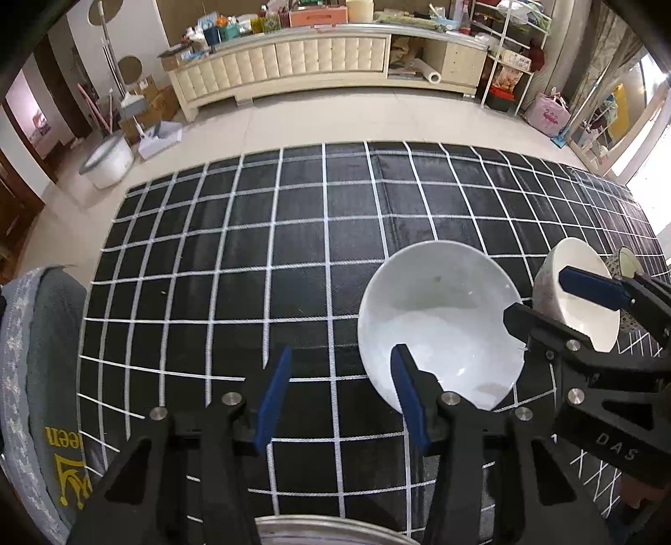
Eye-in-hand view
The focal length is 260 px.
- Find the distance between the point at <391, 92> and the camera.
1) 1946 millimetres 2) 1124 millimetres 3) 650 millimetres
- 2
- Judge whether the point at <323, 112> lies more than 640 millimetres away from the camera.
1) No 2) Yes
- 2
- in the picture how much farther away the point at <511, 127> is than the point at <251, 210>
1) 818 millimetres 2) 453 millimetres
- 1
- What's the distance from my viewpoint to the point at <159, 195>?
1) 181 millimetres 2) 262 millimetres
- 2
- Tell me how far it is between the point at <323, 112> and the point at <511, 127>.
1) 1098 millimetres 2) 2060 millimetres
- 1
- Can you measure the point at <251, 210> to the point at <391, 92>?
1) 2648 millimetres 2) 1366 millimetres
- 2
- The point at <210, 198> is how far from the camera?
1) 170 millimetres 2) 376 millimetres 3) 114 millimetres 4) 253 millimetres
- 4
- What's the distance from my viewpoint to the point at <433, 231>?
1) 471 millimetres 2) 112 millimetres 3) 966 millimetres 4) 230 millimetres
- 4
